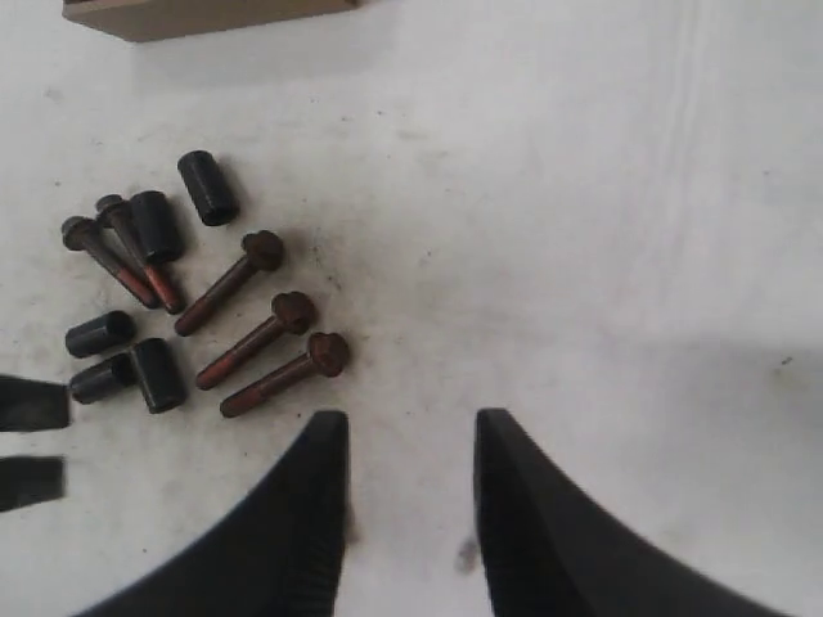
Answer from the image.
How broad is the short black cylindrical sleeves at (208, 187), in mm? 19 millimetres.
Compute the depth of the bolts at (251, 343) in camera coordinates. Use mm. 289 millimetres.
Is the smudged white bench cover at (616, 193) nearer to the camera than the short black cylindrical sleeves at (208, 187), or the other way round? The smudged white bench cover.
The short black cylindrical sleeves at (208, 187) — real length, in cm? 3.8 centimetres.
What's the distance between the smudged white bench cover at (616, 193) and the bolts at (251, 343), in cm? 17.0 centimetres.
